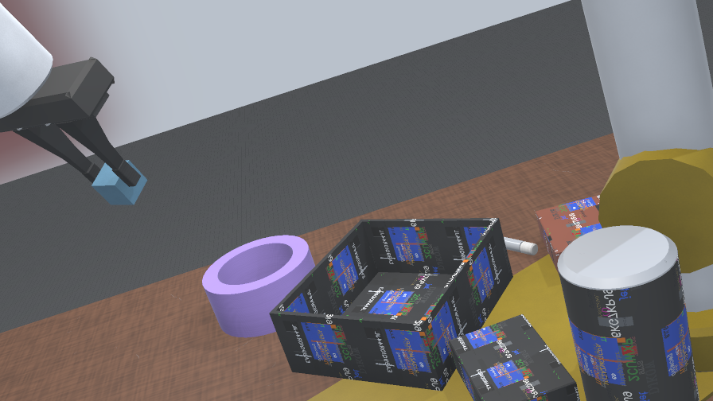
- Has the surface at x=558, y=344 got more than 0.4m of space between it and the camera? (yes/no)
- yes
- The block at x=118, y=187 is how far from the camera?
- 0.634m
- How far away does the bin at x=398, y=289 sit from the point where this was shot?
- 0.721m
- depth of the surface at x=264, y=340
- 0.718m
- Measure the block at x=118, y=187 to the bin at x=398, y=289, straight line.
- 0.262m
- What's the length of the vector from the surface at x=70, y=145 to the surface at x=564, y=218?
- 0.423m
- The surface at x=551, y=258 — depth?
- 0.698m
